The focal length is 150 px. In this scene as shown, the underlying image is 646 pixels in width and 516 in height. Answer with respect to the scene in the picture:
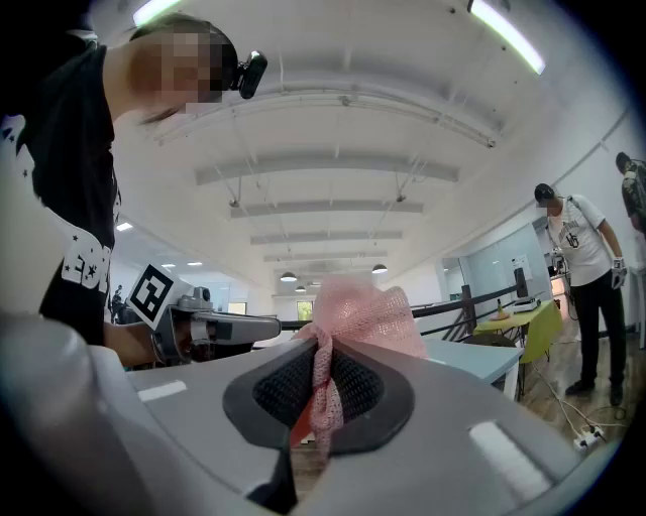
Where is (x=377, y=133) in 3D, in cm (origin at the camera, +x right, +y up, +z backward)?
(95.8, 224.0, -212.3)

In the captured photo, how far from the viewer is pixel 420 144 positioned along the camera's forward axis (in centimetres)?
220.1

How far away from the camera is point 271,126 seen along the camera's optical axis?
1901 millimetres

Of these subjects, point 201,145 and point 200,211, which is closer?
point 201,145

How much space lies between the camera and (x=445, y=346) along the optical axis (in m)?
0.836

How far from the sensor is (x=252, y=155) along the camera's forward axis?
93.19 inches

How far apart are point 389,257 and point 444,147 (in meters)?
5.045

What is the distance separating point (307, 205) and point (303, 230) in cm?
132.2

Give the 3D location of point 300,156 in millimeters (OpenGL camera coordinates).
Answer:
(-424, 2006, -2573)

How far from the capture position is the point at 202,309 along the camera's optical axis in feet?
0.553

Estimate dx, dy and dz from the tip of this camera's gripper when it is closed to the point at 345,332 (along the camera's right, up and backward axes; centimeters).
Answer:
(2.6, -0.4, -0.8)

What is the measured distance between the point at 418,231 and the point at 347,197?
115.29 inches

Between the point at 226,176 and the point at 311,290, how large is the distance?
5830 mm

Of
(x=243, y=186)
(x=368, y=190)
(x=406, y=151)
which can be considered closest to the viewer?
(x=406, y=151)

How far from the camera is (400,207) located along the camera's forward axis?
13.551ft

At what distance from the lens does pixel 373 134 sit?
214.8cm

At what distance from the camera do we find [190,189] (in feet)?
8.647

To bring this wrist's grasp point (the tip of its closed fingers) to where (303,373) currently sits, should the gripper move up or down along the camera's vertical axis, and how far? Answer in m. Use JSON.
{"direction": "down", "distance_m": 0.022}

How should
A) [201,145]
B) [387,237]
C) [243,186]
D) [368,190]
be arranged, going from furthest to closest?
[387,237]
[368,190]
[243,186]
[201,145]

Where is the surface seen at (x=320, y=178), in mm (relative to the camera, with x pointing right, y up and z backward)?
(-43, 1848, -3176)

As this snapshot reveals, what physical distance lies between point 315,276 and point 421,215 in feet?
16.850

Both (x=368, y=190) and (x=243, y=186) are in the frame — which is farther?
(x=368, y=190)

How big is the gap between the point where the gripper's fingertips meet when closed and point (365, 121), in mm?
3041

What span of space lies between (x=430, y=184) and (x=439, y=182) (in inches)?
10.65

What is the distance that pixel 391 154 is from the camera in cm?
254.5

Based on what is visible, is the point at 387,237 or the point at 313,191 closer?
the point at 313,191

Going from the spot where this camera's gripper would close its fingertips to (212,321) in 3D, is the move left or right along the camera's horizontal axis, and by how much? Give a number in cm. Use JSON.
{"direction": "left", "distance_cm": 12.4}
